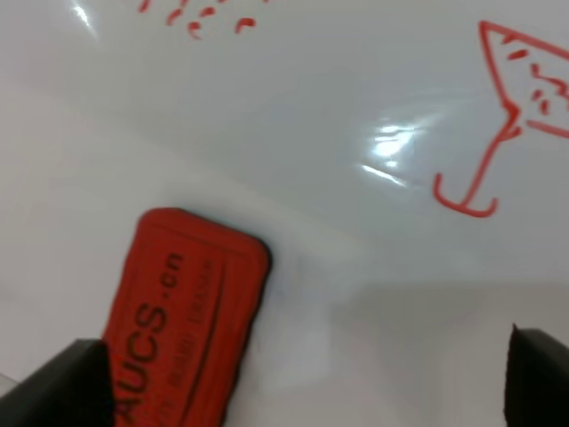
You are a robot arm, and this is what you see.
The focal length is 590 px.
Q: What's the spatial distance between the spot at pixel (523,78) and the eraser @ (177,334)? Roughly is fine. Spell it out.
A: one hundred eighty-six millimetres
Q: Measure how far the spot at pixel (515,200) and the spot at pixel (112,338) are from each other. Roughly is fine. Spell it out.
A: one hundred eighty-six millimetres
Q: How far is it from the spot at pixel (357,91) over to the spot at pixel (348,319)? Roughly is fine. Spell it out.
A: one hundred three millimetres
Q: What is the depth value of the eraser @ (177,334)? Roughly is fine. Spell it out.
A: two hundred fifty-four millimetres
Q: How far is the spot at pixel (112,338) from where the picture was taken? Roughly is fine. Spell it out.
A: two hundred sixty-two millimetres
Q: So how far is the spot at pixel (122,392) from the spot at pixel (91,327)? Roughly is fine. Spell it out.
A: forty-one millimetres
